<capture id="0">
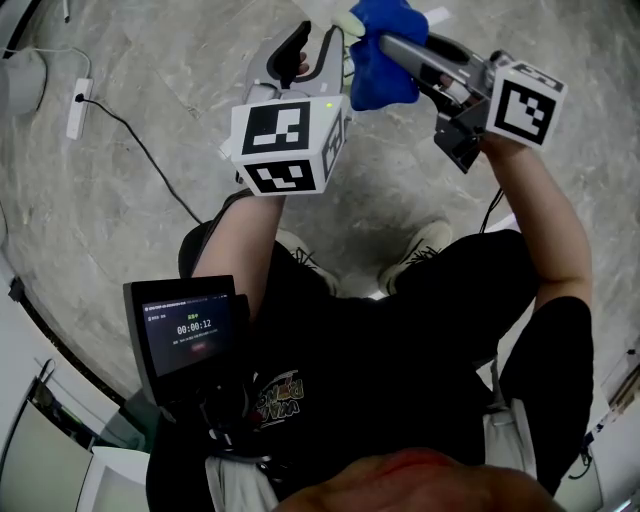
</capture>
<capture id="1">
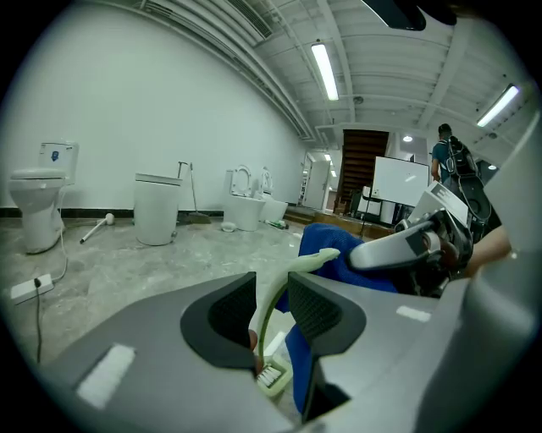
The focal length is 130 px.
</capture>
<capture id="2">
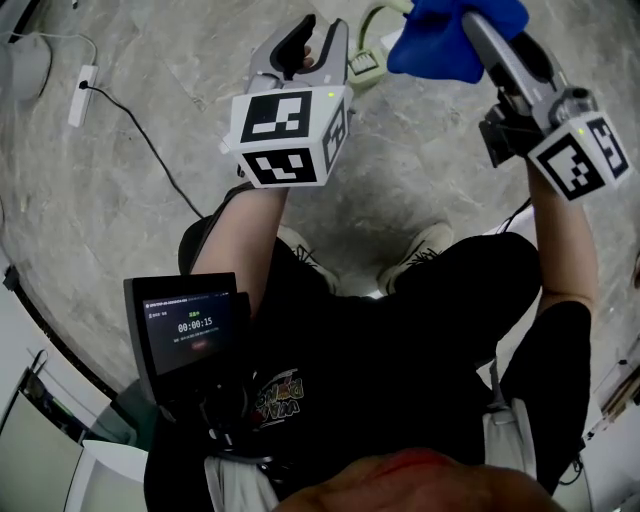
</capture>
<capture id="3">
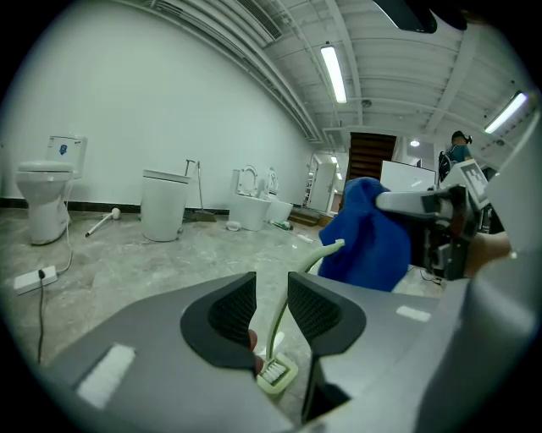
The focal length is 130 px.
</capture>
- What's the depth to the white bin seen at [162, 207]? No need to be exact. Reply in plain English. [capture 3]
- The scene depth at the white bin seen at [162, 207] is 0.6 m.
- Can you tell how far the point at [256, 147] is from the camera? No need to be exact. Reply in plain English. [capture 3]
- The point at [256, 147] has a depth from the camera of 2.0 m.
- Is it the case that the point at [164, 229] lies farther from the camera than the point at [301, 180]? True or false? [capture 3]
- False
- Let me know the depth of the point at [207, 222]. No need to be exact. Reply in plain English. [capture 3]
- Along the camera's viewing axis, the point at [207, 222] is 1.3 m out.
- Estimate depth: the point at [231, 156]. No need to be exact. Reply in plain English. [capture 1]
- Along the camera's viewing axis, the point at [231, 156] is 1.8 m out.
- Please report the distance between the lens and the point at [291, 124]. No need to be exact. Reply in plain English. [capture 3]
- From where the picture was taken, the point at [291, 124] is about 2.5 m away.
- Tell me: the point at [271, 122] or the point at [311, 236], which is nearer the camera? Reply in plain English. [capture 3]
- From the camera's viewpoint, the closer of the point at [271, 122] and the point at [311, 236] is the point at [311, 236].
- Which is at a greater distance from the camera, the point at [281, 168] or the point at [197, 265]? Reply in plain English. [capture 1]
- Ranking the point at [281, 168] and the point at [197, 265] by depth, the farther comes out as the point at [281, 168].
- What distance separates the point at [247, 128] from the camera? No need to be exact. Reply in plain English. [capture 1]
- The range from the camera to the point at [247, 128] is 1.9 m.
